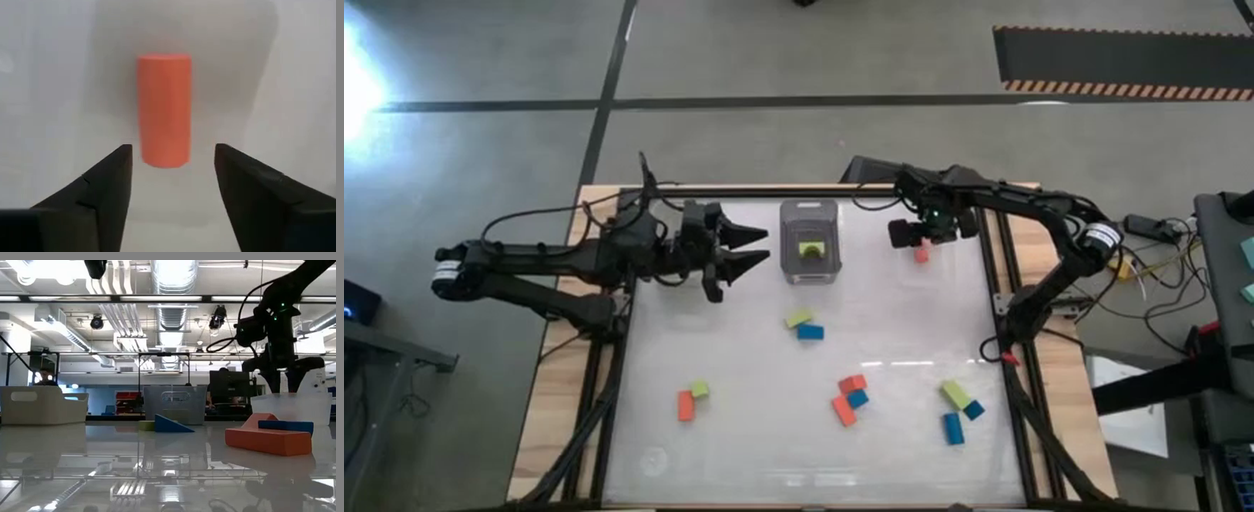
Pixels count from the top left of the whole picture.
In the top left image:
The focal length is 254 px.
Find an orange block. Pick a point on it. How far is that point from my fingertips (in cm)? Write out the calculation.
Where the fingertips would meet: pixel (180, 159), depth ≈ 10.9 cm
Orange block: pixel (163, 109), depth ≈ 12.6 cm
Ahead = object depth - fingertip depth = 12.6 - 10.9 = 1.7 cm
Right of the fingertips ≈ -0.7 cm
Down from the fingertips ≈ -2.2 cm
Total distance = √(ahead² + right² + down²) = √(1.7² + (-0.7)² + (-2.2)²) = 2.9 cm
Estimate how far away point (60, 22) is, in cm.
14.4
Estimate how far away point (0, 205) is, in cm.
18.2
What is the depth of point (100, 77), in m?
0.154
